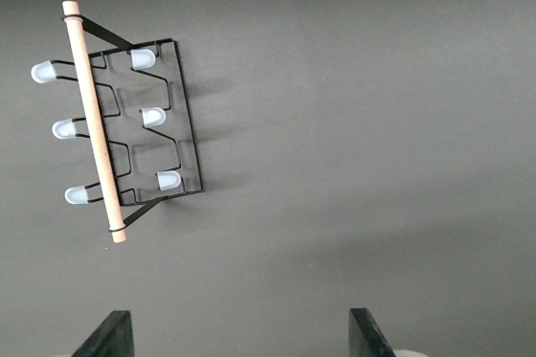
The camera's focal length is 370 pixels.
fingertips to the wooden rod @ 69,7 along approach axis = 8.5 in
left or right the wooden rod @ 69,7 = Left
